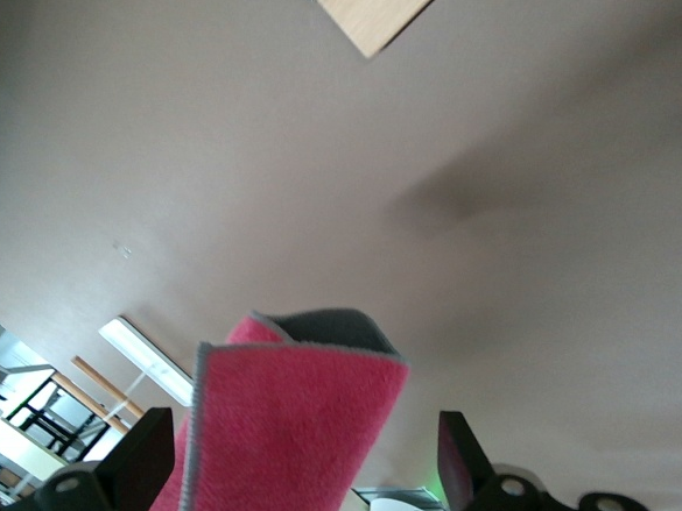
more distant: the cloth at <292, 441> or the spot at <102, 460>: cloth at <292, 441>
larger camera distance the spot at <55, 163> or the spot at <605, 338>: spot at <55, 163>
distance between the cloth at <292, 441> and the spot at <675, 405> (cm): 45
measured depth of the spot at <508, 120> (cm): 35
3D dist the spot at <166, 170> to the spot at <508, 120> (cm): 39
distance between the spot at <55, 163> and the spot at <271, 250> (cm): 34
the spot at <102, 460>–the spot at <605, 338> distance (cm): 46
the spot at <271, 250> distance from viewpoint (cm): 55
